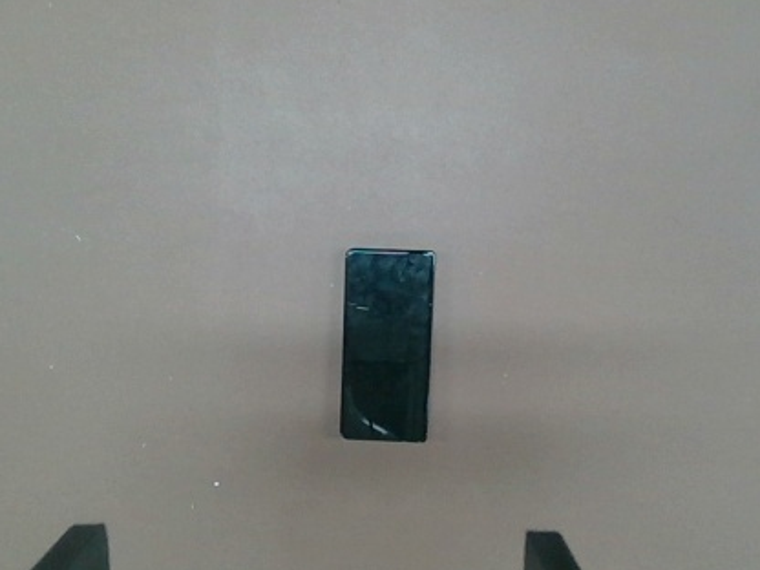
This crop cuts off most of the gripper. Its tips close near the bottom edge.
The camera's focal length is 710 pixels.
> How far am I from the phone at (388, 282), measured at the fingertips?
Close to 41.7 centimeters.
